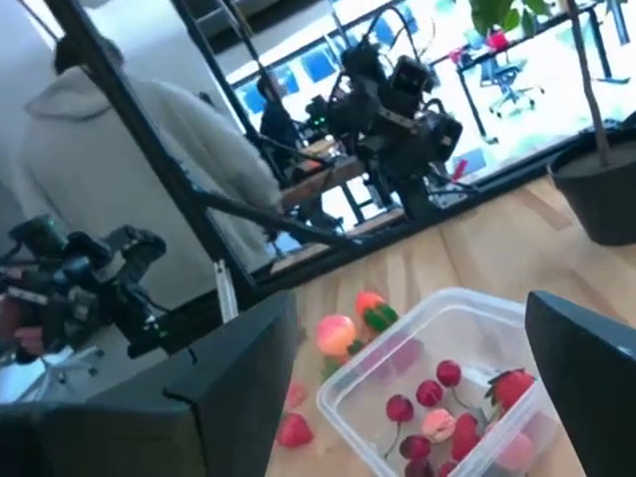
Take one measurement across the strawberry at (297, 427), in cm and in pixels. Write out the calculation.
Real size ≈ 3.1 cm
Edges: (290, 447), (301, 416)
Apparent size = √((301 - 290)² + (447 - 416)²) = 33 px
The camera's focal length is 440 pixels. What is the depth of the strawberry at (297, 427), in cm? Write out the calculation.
Distance = focal length · real size / apparent size = 440 · 3.1 / 33 = 41.3 cm
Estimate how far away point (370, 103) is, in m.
0.56
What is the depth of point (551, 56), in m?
4.52
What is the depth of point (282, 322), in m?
0.09
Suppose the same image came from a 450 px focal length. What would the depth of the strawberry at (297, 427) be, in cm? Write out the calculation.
Distance = focal length · real size / apparent size = 450 · 3.1 / 33 = 42.3 cm
